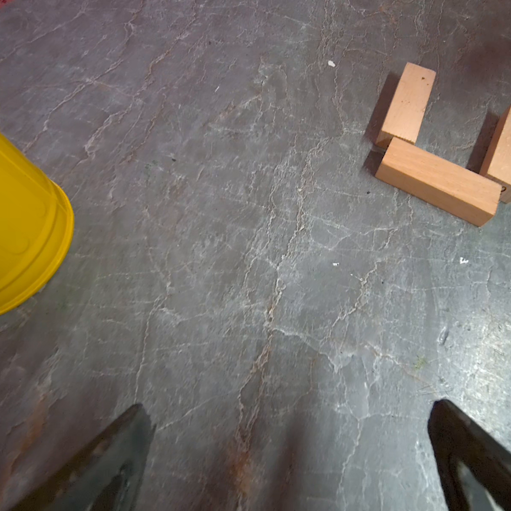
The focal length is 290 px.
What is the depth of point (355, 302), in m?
0.167
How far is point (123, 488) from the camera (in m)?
0.082
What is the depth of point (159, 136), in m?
0.206
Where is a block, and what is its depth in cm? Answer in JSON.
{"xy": [443, 183], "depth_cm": 18.6}
